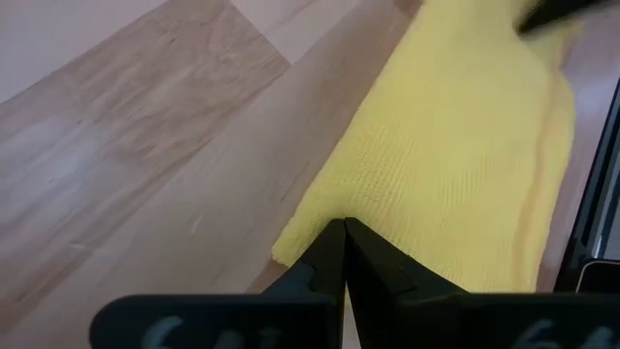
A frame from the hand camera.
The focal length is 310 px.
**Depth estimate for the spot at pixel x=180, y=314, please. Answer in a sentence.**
Relative to the camera, the spot at pixel x=180, y=314 sits at a depth of 3.5 centimetres.

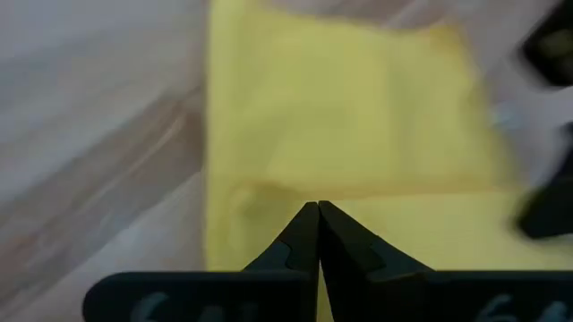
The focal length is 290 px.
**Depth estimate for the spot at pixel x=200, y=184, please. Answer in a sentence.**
Relative to the camera, the spot at pixel x=200, y=184 sits at a depth of 12.5 centimetres.

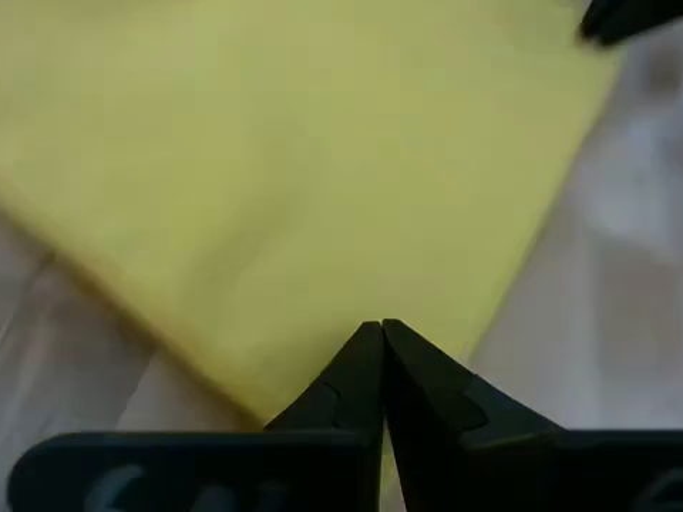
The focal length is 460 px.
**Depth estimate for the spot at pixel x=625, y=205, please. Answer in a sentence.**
Relative to the camera, the spot at pixel x=625, y=205 sits at a depth of 21.9 centimetres.

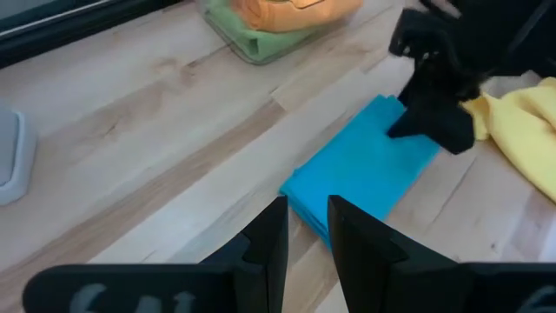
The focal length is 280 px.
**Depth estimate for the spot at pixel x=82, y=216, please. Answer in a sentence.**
Relative to the camera, the spot at pixel x=82, y=216 sits at a depth of 25.7 centimetres.

